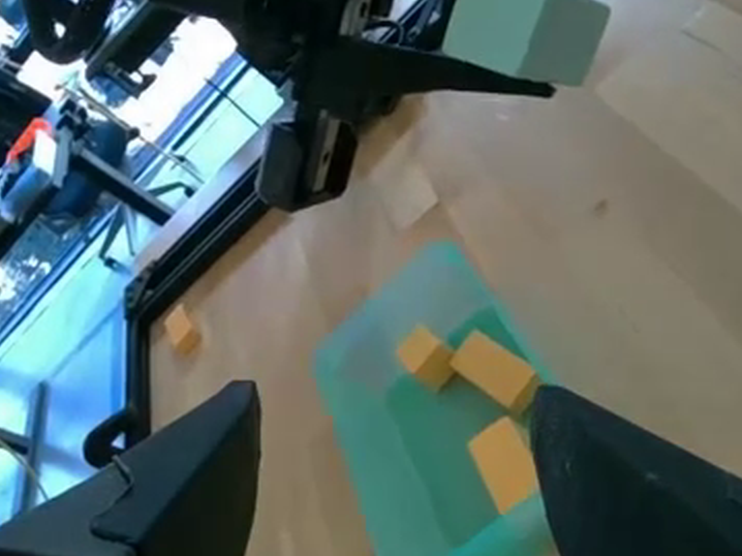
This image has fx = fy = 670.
The green tray @ (x=399, y=550) — depth? 36.2cm
Please report the up or down distance, in the wrist camera image, between the gripper's pointing line and the green tray @ (x=399, y=550). 19.7cm down
